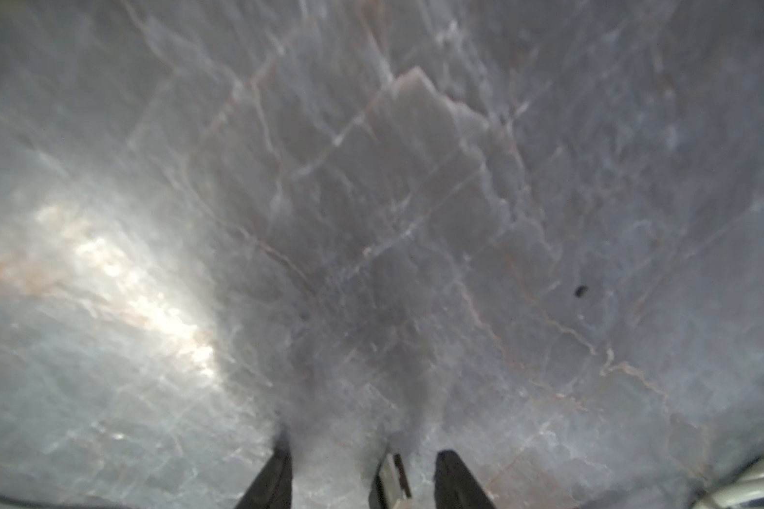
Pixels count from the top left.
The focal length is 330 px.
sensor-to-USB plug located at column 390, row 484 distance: 4 inches
